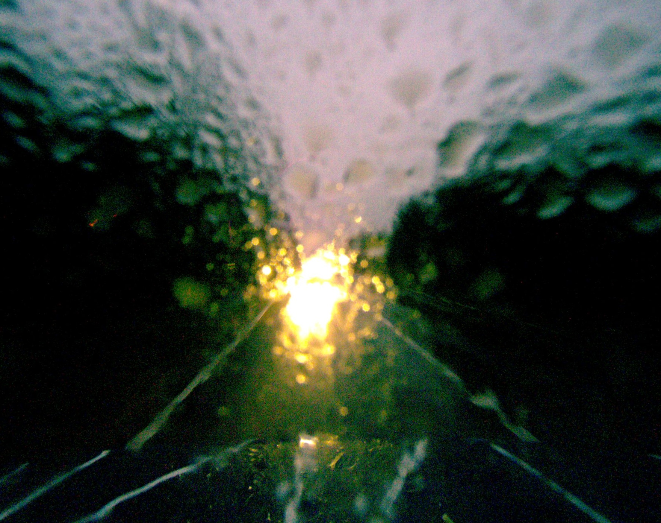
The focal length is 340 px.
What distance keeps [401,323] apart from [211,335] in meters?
4.87

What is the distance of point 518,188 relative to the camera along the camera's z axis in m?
21.1

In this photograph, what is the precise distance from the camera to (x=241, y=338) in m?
7.47

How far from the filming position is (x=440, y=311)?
36.4ft

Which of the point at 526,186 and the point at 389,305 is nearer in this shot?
the point at 389,305

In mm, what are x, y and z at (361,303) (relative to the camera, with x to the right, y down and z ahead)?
(1136, 1583, 12942)

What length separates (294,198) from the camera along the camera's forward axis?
24.3 metres

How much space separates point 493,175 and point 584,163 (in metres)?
7.35

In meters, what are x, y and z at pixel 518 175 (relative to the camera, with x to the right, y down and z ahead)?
(11.31, -5.18, 21.54)

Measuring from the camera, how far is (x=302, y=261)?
62.6 m

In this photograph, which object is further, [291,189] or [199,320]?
[291,189]

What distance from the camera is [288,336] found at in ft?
25.0

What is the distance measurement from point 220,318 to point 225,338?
345 centimetres

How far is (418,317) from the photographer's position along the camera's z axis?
9871 mm

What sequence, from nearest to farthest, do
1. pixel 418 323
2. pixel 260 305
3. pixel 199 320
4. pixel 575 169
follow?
pixel 418 323
pixel 199 320
pixel 260 305
pixel 575 169

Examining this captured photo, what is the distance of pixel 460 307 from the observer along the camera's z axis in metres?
12.2

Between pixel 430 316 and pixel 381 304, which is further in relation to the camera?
pixel 381 304

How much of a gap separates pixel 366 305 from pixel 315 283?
13.4 meters

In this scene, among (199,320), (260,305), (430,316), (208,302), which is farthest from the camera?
(208,302)

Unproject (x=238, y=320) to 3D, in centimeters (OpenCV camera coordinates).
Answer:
(-285, 180, 1035)

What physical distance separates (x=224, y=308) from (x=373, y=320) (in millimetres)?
6849

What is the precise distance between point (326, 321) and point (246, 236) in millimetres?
35255

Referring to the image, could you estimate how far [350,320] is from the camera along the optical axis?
949 centimetres
